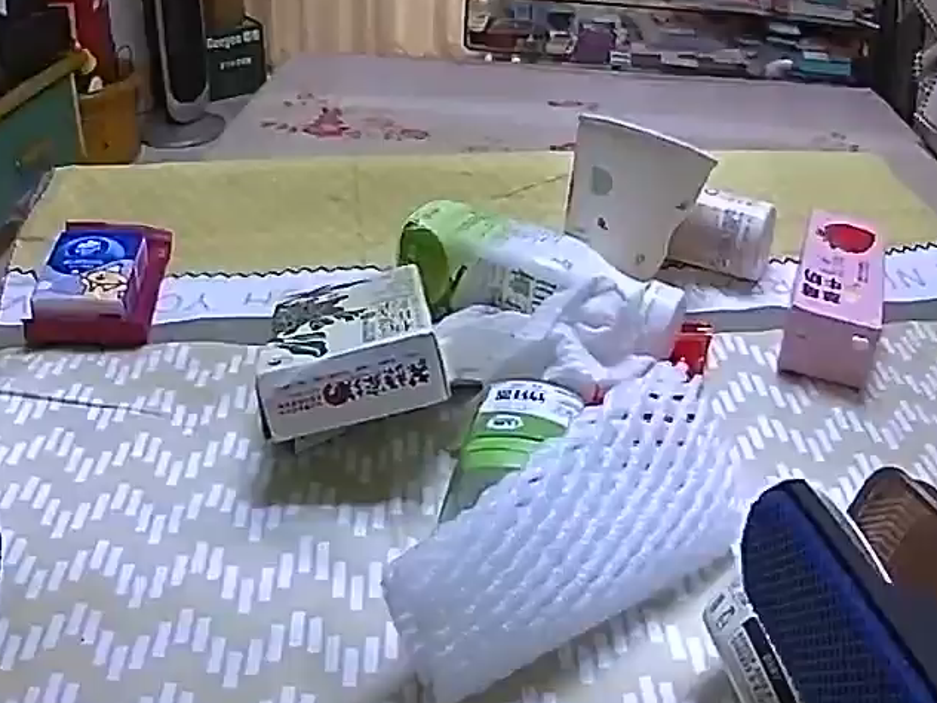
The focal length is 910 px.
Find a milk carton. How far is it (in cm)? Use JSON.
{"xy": [353, 368], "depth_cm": 35.6}
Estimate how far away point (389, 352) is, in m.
0.357
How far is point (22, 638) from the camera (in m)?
0.312
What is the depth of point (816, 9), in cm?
252.9
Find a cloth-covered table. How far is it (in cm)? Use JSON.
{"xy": [131, 605], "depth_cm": 32.9}
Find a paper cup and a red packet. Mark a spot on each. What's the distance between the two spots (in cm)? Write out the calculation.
Paper cup: pixel (635, 190), depth ≈ 48.2 cm
Red packet: pixel (101, 279), depth ≈ 49.3 cm
Gap in the image plane ≈ 29.8 cm
Depth gap = 49.3 − 48.2 = 1.1 cm
Straight-line distance = √(gap in the image plane² + depth gap²) = √(29.8² + 1.1²) = 29.8 cm
